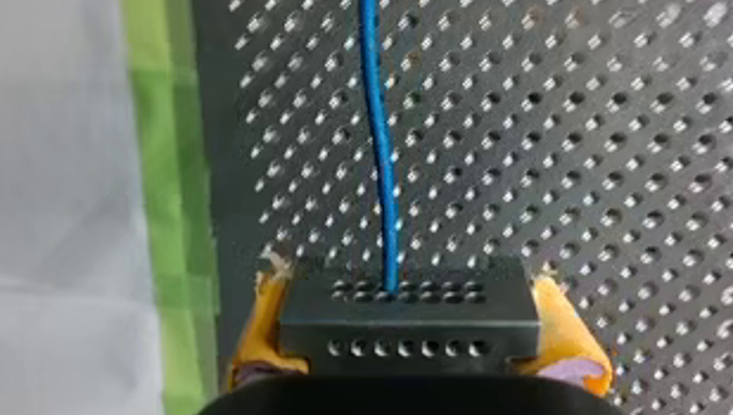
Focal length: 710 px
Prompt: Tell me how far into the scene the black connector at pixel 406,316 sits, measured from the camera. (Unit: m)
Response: Roughly 0.111 meters

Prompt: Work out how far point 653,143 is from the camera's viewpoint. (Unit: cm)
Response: Roughly 34.3 centimeters

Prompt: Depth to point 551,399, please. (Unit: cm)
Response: Roughly 8.1 centimeters

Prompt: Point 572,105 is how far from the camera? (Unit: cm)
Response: Roughly 34.5 centimeters

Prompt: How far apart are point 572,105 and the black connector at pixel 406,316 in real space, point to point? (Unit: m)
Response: Roughly 0.261 meters

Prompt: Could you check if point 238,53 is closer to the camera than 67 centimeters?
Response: Yep

